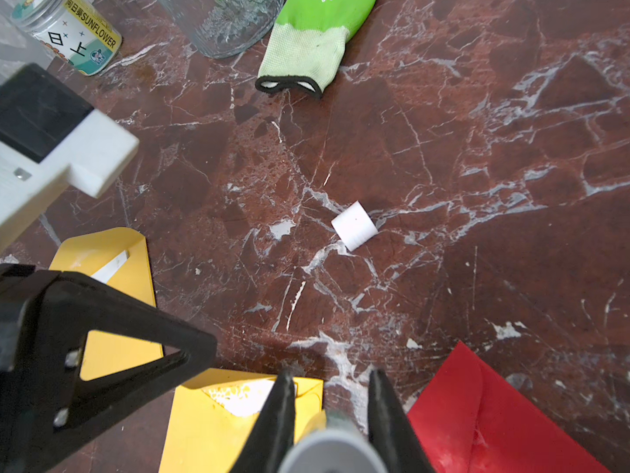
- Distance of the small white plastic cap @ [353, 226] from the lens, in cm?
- 18.6 centimeters
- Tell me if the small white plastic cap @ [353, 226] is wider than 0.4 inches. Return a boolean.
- true
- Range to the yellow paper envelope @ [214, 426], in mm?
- 189 millimeters
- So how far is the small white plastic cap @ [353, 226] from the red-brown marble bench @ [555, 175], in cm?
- 12.7 centimeters
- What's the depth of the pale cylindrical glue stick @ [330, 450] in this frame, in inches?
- 2.6 inches
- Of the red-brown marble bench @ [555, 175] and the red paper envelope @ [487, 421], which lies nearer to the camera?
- the red paper envelope
